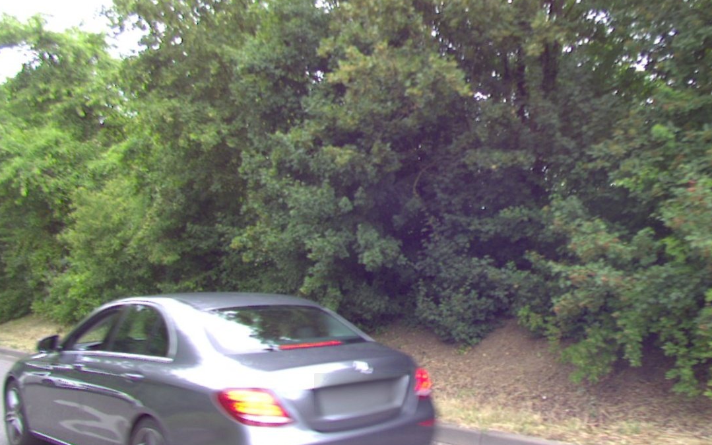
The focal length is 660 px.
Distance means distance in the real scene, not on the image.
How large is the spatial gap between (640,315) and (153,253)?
1036cm

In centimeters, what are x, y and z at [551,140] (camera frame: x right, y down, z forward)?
(290, -119, 959)

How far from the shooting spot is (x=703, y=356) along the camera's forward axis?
5.73 m

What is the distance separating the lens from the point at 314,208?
30.7 feet

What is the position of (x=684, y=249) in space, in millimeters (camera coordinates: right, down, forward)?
(3352, 256, 6374)

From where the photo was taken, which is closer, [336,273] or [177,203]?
[336,273]

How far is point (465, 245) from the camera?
884cm

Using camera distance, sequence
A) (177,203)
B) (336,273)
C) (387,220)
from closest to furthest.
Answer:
(336,273)
(387,220)
(177,203)

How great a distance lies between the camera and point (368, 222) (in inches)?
389

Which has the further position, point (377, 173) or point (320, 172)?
point (320, 172)

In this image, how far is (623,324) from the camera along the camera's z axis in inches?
268

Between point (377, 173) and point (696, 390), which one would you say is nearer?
point (696, 390)

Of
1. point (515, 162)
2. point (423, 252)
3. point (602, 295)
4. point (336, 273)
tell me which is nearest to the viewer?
point (602, 295)

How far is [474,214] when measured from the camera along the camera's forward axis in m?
8.99

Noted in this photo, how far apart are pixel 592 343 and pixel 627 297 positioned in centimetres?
80

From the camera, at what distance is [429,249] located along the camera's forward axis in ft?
35.8

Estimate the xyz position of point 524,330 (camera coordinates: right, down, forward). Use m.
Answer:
(2.29, 1.41, 8.64)

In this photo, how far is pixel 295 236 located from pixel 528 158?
3728 millimetres

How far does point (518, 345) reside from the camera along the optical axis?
27.5 ft

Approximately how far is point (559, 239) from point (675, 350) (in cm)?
200

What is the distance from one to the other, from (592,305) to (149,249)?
1027 centimetres

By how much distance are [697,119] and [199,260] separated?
1299 cm

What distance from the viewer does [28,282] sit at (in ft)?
73.1
